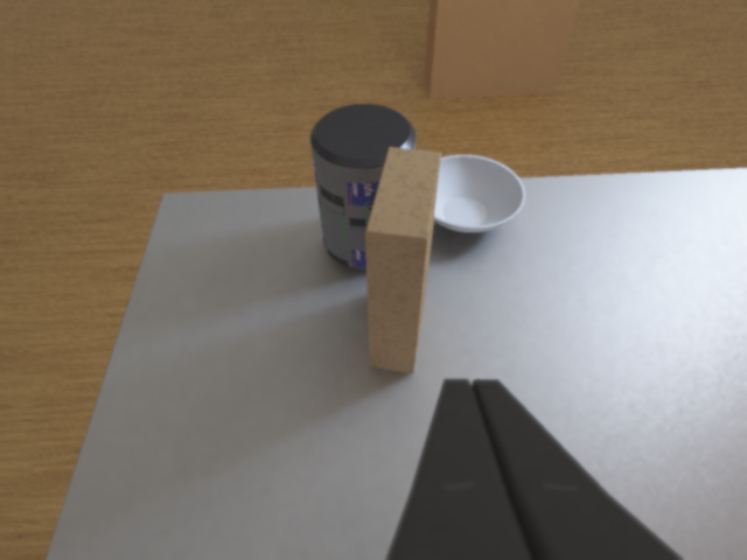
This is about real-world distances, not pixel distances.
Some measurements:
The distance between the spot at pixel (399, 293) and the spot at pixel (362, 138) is 122 millimeters.
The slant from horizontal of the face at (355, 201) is 90 degrees.
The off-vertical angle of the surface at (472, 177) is 48 degrees.
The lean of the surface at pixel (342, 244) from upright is 0 degrees.
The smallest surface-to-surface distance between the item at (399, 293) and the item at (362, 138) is 19 millimeters.
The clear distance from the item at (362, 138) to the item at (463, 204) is 10 millimeters.
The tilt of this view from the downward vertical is 40 degrees.
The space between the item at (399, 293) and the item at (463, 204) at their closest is 52 millimeters.
